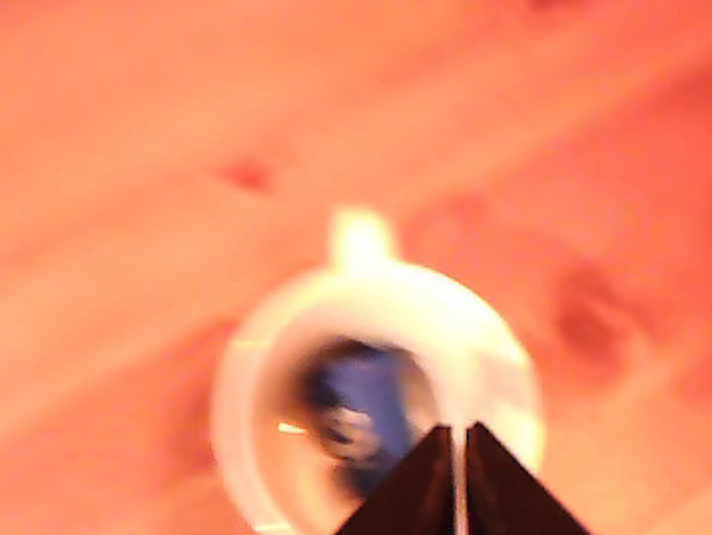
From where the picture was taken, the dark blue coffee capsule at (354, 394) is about twenty-eight centimetres away.
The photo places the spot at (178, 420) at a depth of thirty-two centimetres.
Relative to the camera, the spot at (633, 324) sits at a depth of thirty-four centimetres.
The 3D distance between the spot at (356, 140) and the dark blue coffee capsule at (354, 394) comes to twelve centimetres.
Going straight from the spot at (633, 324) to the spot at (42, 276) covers twenty-two centimetres.
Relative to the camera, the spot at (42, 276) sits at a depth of thirty-three centimetres.
